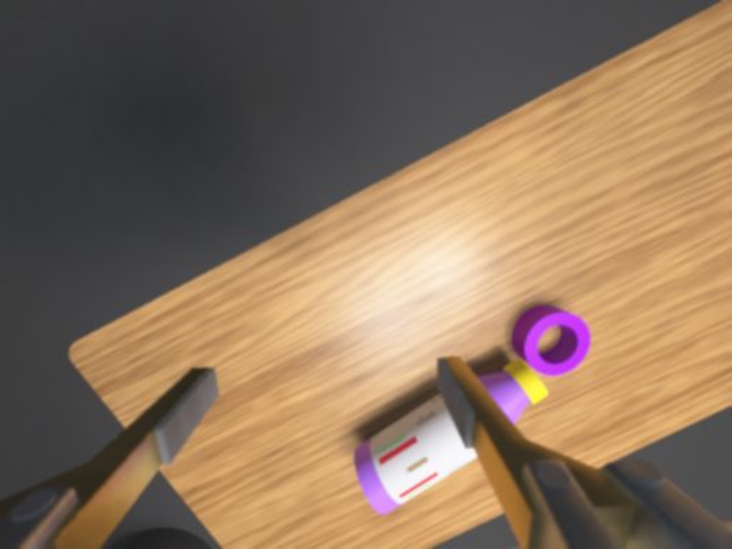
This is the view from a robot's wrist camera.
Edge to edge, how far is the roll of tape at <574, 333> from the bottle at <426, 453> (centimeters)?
Roughly 0.4 centimeters.
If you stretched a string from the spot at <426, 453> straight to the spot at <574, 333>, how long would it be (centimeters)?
Roughly 14.2 centimeters.
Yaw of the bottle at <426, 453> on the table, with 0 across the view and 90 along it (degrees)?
Roughly 34 deg.
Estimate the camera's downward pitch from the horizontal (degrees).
Roughly 78 deg.
